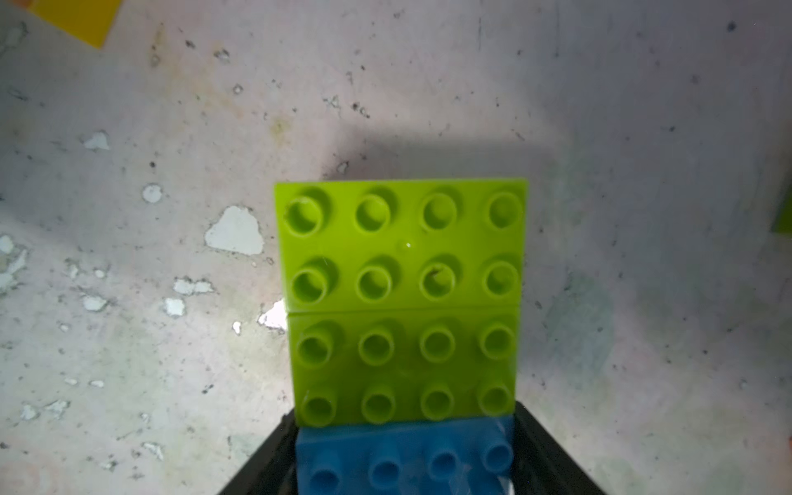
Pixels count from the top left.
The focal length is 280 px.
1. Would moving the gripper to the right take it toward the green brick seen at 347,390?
No
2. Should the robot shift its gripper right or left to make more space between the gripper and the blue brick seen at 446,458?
Left
